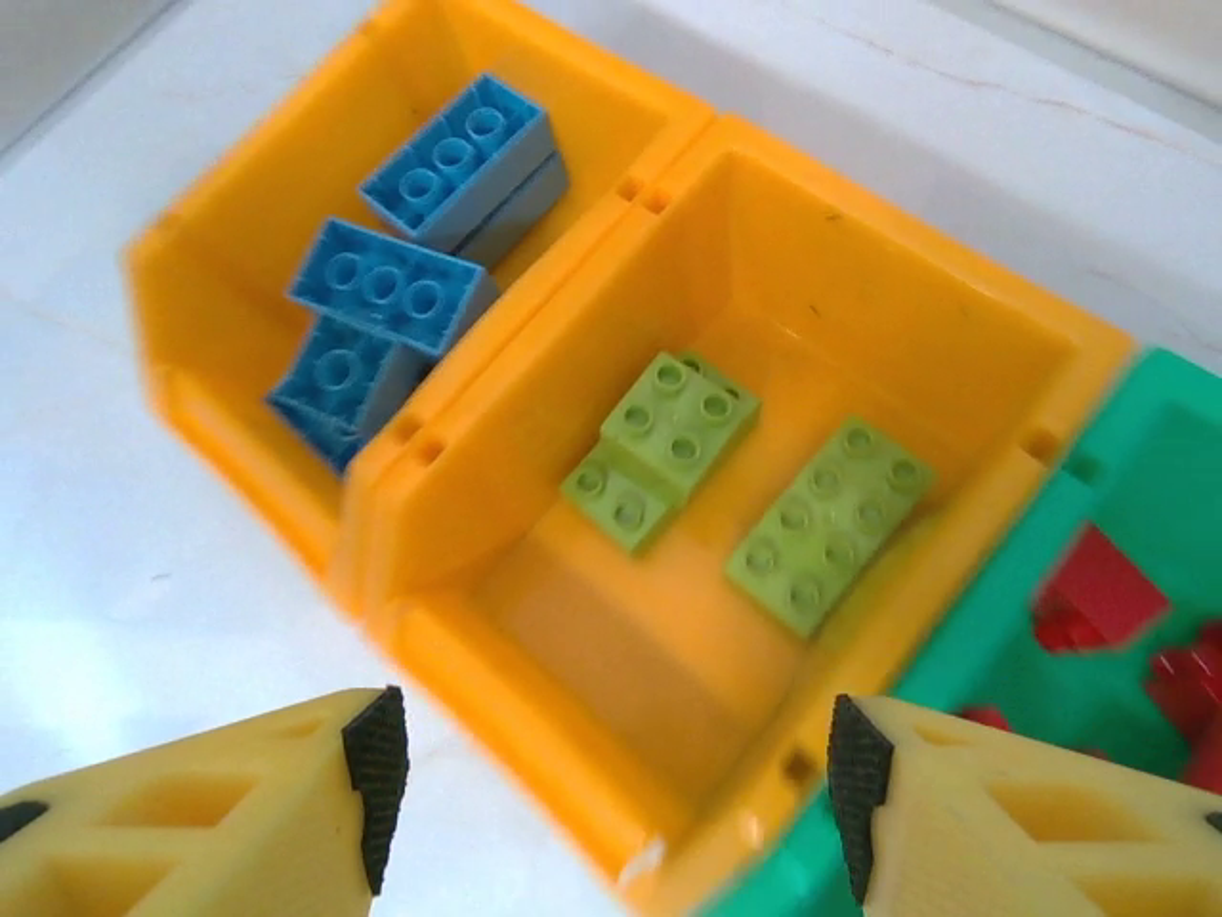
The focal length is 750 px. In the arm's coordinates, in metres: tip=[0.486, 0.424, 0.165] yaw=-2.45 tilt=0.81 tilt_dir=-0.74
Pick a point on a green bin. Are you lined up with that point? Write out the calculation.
Green bin: pixel (1070, 516)
Where the gripper would land if lowered straight down: (679, 723)
Offset right in the picture ≈ 0.088 m
Offset up in the picture ≈ 0.042 m
Picture right, in the arm's axes = (cos(yaw), sin(yaw)) = (cos(-2.45), sin(-2.45)) = (-0.770, -0.638)
Picture up, in the arm's axes = (-sin(yaw), cos(yaw)) = (0.638, -0.770)
Move = offset right × picture right + offset up × picture up = 0.088 × (-0.770, -0.638) + 0.042 × (0.638, -0.770) = (-0.041, -0.088) m
Goal = tip + move = (0.486, 0.424) + (-0.041, -0.088) = (0.445, 0.336) m
Distance to move = √((-0.041)² + (-0.088)²) = 0.097 m
Lined up (within 0.02 m)? 0.097 ≥ 0.02, so no
